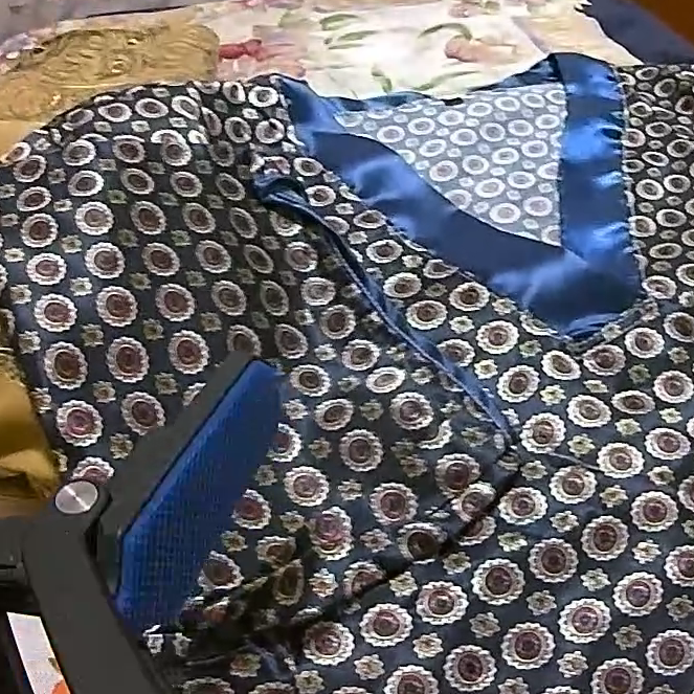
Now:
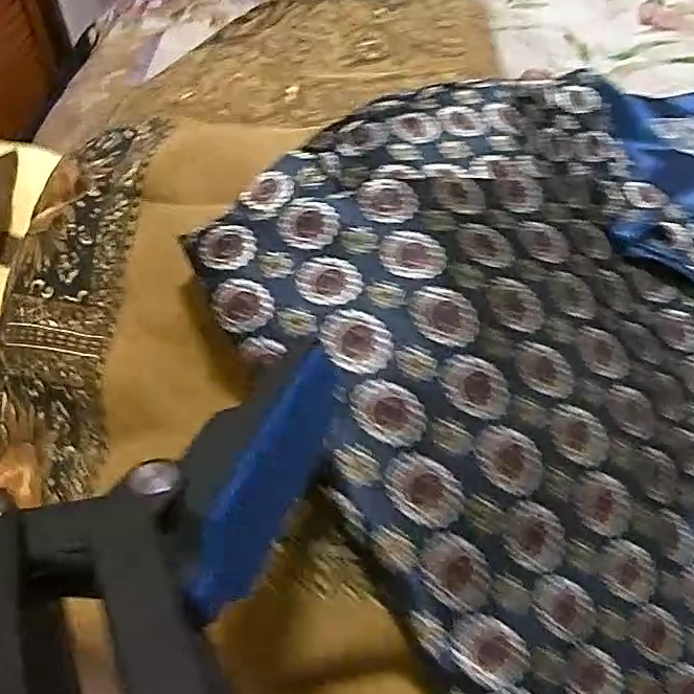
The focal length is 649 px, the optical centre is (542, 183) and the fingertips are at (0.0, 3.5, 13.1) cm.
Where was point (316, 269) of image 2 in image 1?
[28, 193]
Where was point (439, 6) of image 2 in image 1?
[178, 33]
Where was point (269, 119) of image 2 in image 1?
[36, 117]
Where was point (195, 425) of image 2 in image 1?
out of view
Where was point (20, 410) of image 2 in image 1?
out of view
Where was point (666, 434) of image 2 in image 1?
[262, 321]
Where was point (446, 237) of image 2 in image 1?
[112, 174]
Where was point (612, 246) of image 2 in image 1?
[248, 192]
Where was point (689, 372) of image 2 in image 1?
[304, 287]
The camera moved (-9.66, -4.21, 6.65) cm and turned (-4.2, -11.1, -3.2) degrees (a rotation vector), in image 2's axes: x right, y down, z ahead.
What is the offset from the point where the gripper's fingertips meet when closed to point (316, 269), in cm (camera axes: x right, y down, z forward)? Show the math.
Match in image 1: (28, 193)
Lens distortion: significant, but it mostly cancels in the depth
With the camera's turn undone = (28, 193) rotated by (4.2, 11.1, 3.2) degrees = (208, 125)
Shift in y = 125 − 269 = -144 px
Pixels from centre = 125 − 183 = -58 px
Depth = (focal length × move down − pixels from centre × move ahead) / shift = (649 × (-4.21) − (-58) × 6.65) / (-144) = (-2732.29 − (-385.7)) / (-144) = -2346.59 / (-144) = 16.3 cm
Right of the camera ≈ -5.9 cm
Down from the camera ≈ 2.3 cm
From the fingertips = (right, down, depth) − fingertips = (-5.9, 2.3, 16.3) − (0.0, 3.5, 13.1) = (-5.9, -1.2, 3.2) cm
Between the fingers? no
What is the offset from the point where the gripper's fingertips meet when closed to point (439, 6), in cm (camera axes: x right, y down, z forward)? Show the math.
Match in image 1: (178, 33)
Lens distortion: too large to triangulate
Depth by eye ≈ 30.2 cm
Right of the camera ≈ -5.0 cm
Down from the camera ≈ -8.5 cm
From the fingertips = (right, down, depth) − fingertips = (-5.0, -8.5, 30.2) − (0.0, 3.5, 13.1) = (-5.0, -12.0, 17.1) cm
Between the fingers? no
